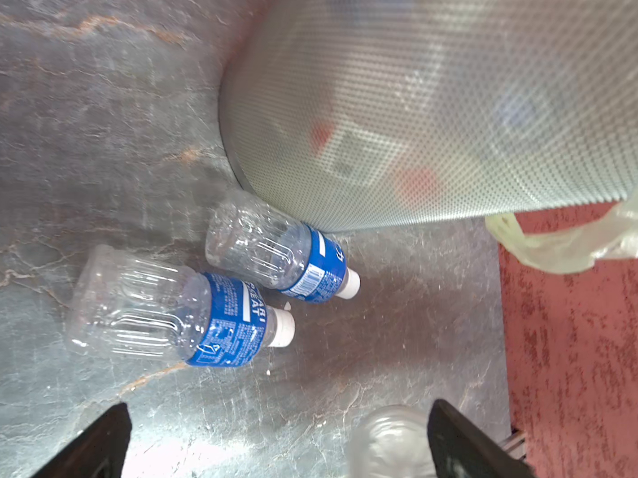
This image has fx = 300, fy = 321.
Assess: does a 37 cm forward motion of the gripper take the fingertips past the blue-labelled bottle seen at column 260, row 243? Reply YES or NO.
YES
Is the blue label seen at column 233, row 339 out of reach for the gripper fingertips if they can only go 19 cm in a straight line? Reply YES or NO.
NO
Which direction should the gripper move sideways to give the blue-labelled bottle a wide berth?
right
